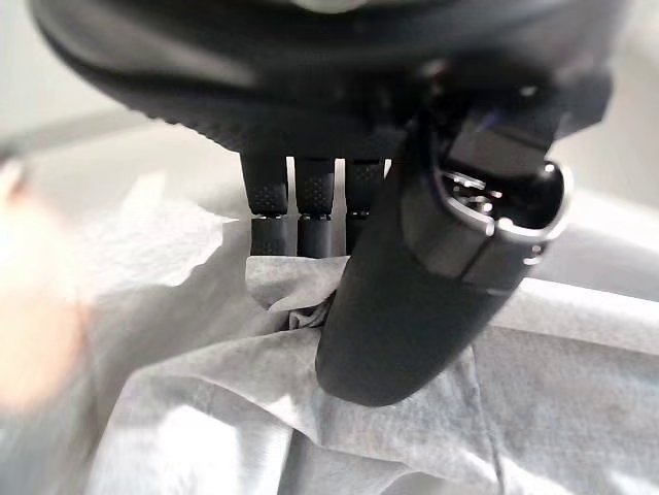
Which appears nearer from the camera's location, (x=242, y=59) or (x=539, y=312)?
(x=242, y=59)

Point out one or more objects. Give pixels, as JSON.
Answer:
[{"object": "cloth", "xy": [308, 411]}]

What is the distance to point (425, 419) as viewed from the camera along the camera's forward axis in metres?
0.10

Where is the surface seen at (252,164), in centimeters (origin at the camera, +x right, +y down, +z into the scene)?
(-3.2, -3.4, 11.0)

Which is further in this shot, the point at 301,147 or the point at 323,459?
the point at 323,459

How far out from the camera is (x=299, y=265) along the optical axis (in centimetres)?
10.6

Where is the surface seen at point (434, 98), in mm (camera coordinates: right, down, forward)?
(14, -26, 50)

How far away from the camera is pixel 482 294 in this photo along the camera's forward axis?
2.21 inches

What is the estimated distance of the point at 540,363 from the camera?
111 mm

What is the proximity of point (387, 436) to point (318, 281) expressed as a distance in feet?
0.18

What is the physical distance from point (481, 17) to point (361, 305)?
0.05 metres

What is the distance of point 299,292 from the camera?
4.11 inches

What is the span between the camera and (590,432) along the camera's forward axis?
0.11 m

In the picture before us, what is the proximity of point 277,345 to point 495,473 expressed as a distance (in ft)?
0.27

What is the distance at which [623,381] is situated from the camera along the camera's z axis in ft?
0.36

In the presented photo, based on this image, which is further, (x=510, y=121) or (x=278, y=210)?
(x=278, y=210)

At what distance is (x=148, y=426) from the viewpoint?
0.11 metres

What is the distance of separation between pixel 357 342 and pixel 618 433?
0.354 feet
